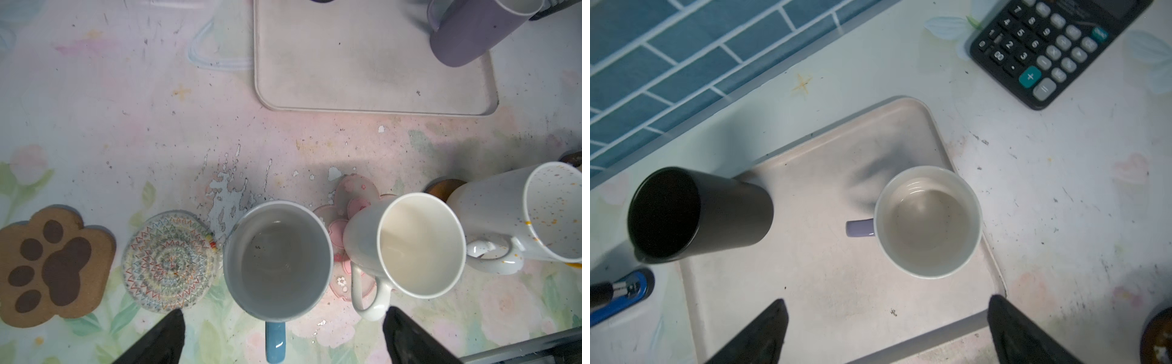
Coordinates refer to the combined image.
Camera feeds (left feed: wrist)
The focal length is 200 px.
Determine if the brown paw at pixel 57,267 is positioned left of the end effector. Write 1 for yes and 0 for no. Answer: 1
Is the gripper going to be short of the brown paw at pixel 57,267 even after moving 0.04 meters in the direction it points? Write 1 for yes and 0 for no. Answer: 1
